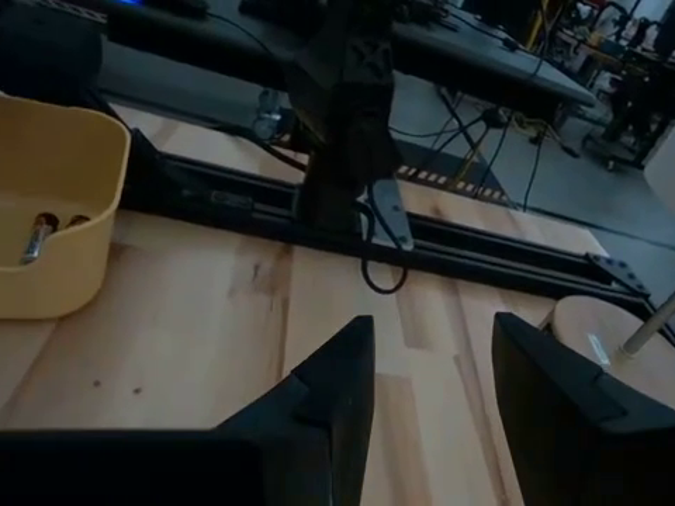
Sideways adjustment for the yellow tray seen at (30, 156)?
Something like 264 mm to the left.
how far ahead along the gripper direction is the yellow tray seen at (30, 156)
About 237 mm along the axis.
